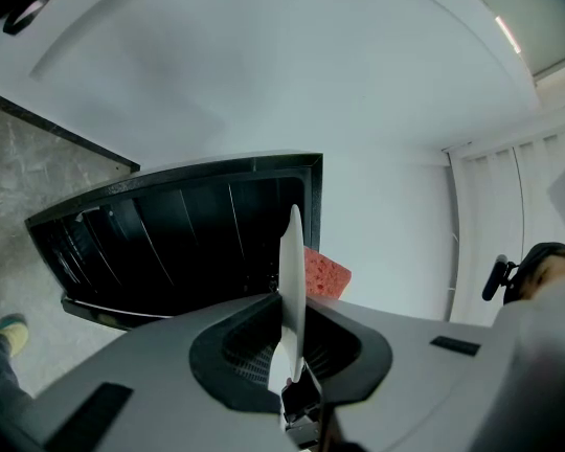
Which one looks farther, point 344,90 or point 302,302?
point 344,90

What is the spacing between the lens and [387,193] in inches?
40.27

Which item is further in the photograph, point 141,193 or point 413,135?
point 413,135

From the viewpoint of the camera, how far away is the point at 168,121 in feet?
1.715

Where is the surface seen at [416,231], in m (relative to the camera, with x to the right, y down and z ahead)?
(1.114, 0.068, 1.074)

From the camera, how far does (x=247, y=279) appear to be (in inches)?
17.54

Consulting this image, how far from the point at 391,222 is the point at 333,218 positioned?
1.609 feet

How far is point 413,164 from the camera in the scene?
1020 mm

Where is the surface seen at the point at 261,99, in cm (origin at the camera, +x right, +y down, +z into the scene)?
(-8.7, -49.6, 50.9)

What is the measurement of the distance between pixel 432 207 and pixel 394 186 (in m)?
0.504

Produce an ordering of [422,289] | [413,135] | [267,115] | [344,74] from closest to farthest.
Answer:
[344,74] → [267,115] → [413,135] → [422,289]

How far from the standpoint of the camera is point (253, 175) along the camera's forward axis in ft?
0.755

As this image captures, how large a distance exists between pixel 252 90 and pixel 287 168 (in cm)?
47.5

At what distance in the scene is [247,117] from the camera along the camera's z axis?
2.019 ft

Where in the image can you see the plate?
[291,270]

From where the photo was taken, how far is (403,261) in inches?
42.42

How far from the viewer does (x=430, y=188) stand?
1059 mm

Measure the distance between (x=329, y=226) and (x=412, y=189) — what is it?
0.807m
